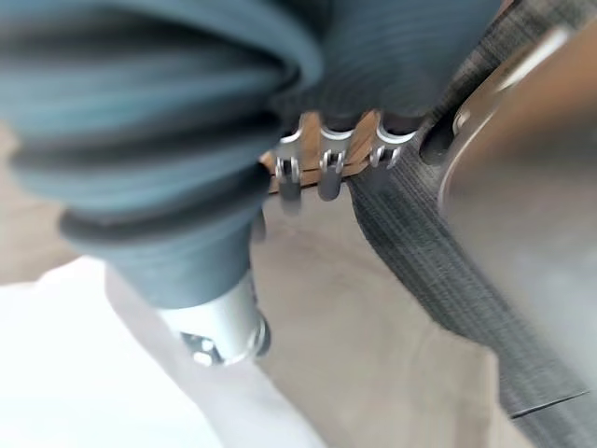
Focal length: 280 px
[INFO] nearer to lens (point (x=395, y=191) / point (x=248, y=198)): point (x=248, y=198)
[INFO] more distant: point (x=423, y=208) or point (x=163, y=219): point (x=423, y=208)
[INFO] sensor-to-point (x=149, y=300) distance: 74 mm
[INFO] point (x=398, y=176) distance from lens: 588 mm
